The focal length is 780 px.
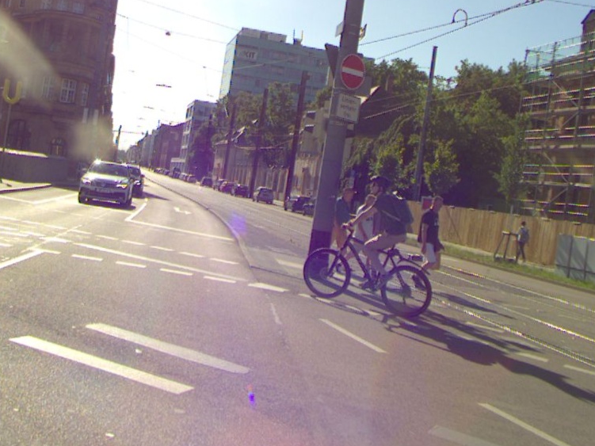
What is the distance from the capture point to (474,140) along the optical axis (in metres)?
56.8

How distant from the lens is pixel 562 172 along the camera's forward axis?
47.9m

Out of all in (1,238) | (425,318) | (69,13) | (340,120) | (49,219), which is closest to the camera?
(425,318)

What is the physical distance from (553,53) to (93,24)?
34119 mm

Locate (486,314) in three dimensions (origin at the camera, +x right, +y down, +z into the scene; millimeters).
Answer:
(3145, 1467, 14199)

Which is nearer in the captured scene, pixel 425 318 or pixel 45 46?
pixel 425 318

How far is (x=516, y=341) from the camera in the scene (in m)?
11.5

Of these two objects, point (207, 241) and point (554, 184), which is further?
point (554, 184)

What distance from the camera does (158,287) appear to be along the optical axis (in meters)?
10.0

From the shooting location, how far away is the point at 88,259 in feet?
38.7

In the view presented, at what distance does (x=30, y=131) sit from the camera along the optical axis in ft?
197

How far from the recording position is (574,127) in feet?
157

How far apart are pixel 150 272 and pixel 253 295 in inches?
65.6

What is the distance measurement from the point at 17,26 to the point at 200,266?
188ft

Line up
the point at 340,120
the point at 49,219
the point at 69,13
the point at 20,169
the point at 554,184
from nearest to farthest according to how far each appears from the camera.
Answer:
1. the point at 340,120
2. the point at 49,219
3. the point at 20,169
4. the point at 554,184
5. the point at 69,13

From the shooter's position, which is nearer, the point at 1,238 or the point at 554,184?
the point at 1,238

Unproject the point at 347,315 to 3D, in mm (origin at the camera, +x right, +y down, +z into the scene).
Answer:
(594, 1138, 10449)

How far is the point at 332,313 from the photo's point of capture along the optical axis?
409 inches

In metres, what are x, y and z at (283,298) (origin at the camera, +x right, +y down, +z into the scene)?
(-0.23, 0.97, 10.88)

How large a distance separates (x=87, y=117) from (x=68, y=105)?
9.21 meters

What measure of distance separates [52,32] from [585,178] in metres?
43.8

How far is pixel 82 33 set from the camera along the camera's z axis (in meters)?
66.0

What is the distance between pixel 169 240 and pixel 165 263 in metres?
5.16
